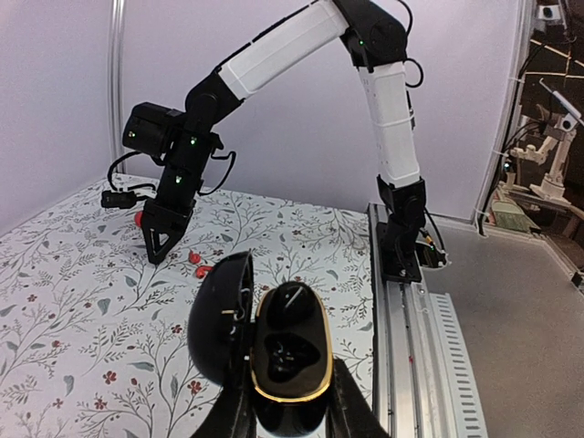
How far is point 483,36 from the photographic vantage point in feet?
1.728

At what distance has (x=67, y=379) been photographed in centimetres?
24.6

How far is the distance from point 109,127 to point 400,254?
824mm

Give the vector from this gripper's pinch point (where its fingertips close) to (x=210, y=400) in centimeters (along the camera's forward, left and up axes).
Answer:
(17.3, 7.9, -13.3)

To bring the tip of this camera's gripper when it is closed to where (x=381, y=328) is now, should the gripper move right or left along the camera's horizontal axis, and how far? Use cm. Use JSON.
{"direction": "right", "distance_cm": 12.2}

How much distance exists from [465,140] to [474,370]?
0.524m

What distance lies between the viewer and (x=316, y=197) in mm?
777

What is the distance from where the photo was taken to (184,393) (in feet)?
0.884

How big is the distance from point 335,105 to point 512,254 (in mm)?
540

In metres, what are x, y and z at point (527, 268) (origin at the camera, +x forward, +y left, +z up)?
(0.537, -0.523, -0.118)

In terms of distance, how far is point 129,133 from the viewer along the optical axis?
1.228 feet

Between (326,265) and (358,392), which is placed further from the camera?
(326,265)

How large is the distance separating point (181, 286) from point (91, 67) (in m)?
0.648

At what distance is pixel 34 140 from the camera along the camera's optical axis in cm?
52.1

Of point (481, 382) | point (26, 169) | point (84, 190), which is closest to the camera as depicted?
point (481, 382)

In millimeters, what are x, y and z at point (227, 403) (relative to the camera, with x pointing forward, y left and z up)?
(63, 14, -44)

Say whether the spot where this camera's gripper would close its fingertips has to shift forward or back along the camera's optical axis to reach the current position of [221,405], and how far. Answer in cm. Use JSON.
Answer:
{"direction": "back", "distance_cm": 3.2}

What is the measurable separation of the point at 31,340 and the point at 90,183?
0.573 m

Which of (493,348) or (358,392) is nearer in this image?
(358,392)

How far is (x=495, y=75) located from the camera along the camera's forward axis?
55.6 cm

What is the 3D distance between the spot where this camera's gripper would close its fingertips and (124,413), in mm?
255

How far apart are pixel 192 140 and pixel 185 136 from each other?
11 millimetres

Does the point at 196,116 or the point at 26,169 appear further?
the point at 26,169

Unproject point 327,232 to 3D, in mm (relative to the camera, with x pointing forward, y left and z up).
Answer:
(608, -74, -34)

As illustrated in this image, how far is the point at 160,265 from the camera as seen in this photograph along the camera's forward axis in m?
0.457

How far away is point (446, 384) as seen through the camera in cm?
29.5

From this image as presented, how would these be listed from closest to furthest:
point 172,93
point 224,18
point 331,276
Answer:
point 331,276 < point 224,18 < point 172,93
